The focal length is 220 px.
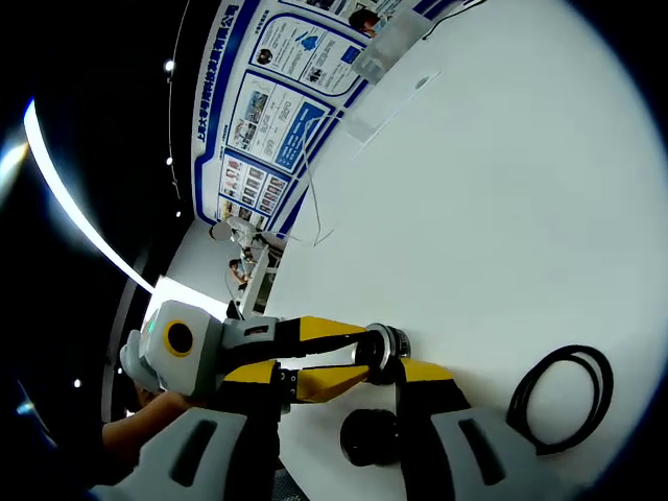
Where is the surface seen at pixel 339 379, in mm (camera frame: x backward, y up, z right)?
(-119, -73, 1)

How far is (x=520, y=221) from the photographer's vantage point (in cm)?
8.9

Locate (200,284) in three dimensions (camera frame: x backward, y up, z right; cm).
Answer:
(-369.7, -50.8, -268.6)

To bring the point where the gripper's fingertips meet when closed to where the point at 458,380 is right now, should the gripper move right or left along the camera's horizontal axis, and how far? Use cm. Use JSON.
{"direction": "right", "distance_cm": 5.8}

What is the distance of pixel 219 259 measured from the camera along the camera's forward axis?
3.98 meters

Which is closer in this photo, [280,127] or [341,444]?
[341,444]

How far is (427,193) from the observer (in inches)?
7.05

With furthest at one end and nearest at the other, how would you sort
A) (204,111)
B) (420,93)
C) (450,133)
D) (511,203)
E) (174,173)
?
1. (174,173)
2. (204,111)
3. (420,93)
4. (450,133)
5. (511,203)

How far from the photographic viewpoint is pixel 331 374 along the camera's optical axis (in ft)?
0.40

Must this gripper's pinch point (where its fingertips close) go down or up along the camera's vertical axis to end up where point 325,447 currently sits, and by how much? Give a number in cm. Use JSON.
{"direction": "down", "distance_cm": 10.9}

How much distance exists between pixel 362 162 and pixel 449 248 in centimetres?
31.6

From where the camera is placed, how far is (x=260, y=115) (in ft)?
6.42

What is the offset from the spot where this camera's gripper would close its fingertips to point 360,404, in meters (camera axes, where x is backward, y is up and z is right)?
(-0.015, -0.049, 0.013)

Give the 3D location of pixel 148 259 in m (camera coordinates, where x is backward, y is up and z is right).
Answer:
(-2.960, -0.017, -3.504)

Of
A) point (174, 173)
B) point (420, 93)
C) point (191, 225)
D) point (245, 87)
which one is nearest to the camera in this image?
point (420, 93)

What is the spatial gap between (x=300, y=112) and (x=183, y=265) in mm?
3598

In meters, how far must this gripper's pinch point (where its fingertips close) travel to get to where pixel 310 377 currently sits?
0.03

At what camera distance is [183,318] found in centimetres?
12.2

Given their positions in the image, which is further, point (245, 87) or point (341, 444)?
point (245, 87)

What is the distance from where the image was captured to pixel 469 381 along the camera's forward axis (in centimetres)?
8.3

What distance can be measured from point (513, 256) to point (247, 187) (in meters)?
3.46

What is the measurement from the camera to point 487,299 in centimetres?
9.5

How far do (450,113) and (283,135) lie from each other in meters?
2.49

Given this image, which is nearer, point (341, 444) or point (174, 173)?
point (341, 444)

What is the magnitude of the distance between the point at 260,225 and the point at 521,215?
409.3 centimetres

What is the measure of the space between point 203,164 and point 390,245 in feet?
11.52

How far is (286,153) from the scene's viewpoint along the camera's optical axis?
2.45m
